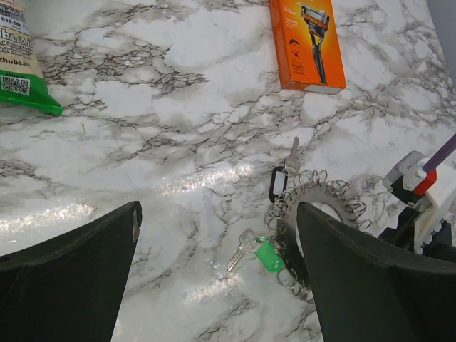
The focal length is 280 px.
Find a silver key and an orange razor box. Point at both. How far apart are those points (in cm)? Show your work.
Silver key: at (249, 240), depth ≈ 32.1 cm
Orange razor box: at (308, 50), depth ≈ 38.8 cm
Offset across the image ≈ 26.4 cm
Depth offset = 38.8 - 32.1 = 6.7 cm
Distance = sqrt(offset across the image^2 + depth offset^2) = sqrt(26.4^2 + 6.7^2) = 27.2 cm
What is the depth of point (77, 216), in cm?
25.7
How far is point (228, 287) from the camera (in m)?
0.30
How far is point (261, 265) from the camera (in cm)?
32.4
